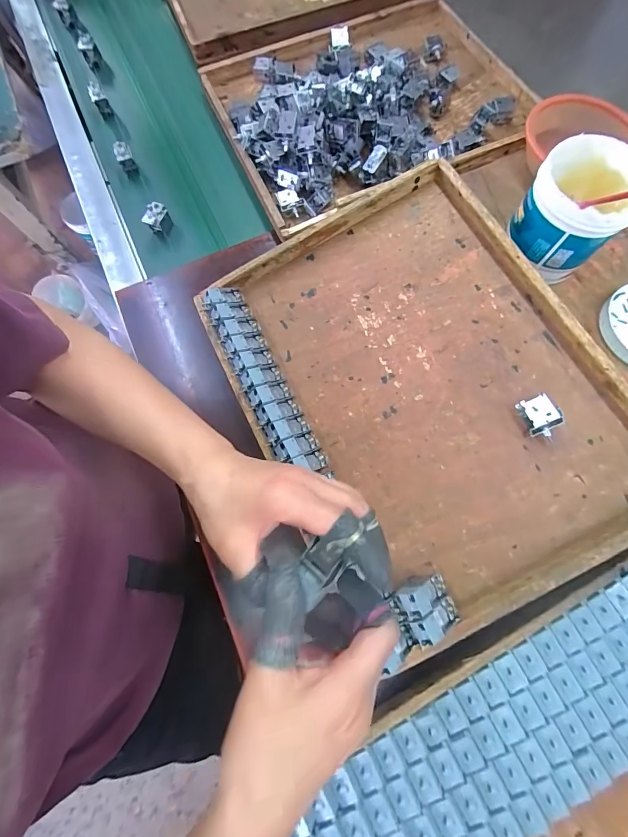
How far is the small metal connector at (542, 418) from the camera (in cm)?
43.5
